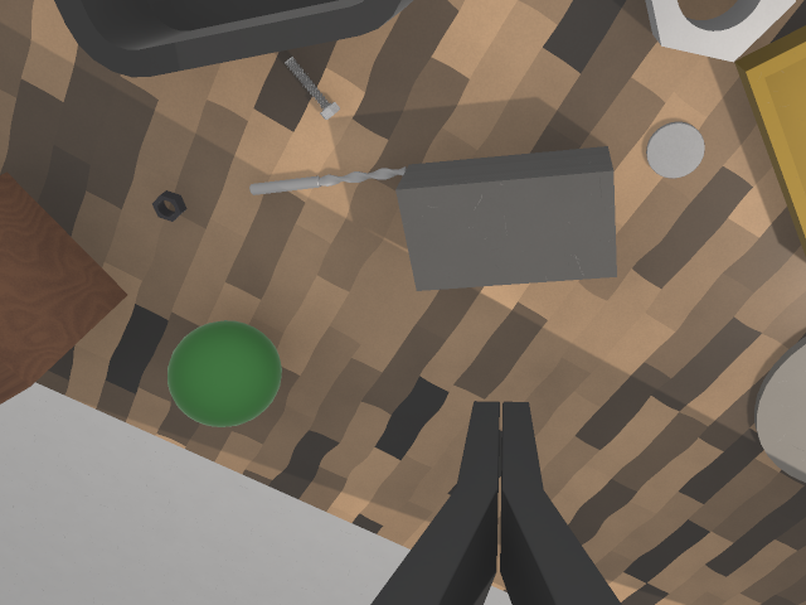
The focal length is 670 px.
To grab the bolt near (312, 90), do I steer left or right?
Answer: left
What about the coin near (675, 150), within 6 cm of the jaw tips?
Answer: No.
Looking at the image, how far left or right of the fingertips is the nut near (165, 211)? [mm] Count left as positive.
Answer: 130
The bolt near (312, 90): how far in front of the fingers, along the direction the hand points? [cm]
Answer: 11.9
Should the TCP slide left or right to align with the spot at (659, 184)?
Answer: right
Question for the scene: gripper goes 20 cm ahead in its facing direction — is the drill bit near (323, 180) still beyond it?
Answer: No.
